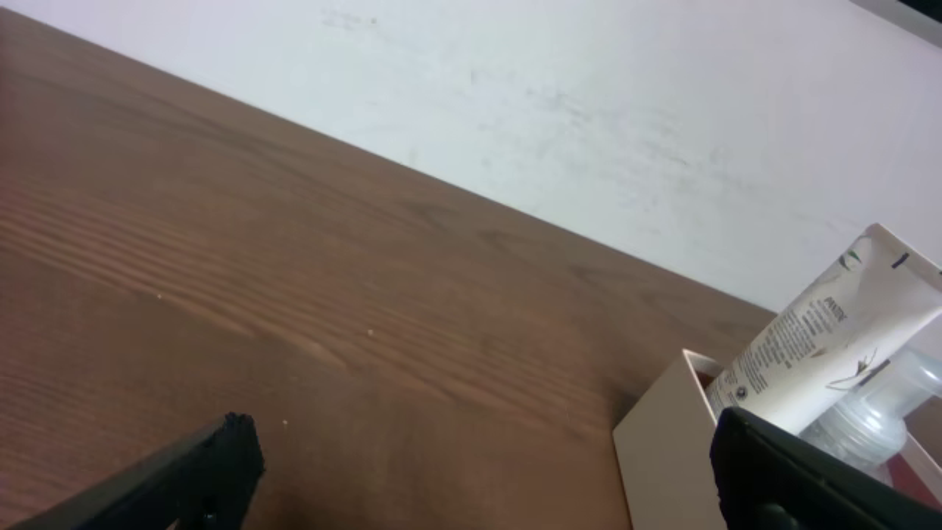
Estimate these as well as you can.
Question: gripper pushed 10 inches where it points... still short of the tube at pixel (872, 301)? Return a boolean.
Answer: false

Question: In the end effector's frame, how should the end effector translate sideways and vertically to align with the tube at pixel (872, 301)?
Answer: 7.4 inches to the right / 1.6 inches down

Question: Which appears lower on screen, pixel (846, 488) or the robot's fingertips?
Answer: pixel (846, 488)

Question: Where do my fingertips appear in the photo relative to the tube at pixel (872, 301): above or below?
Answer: below

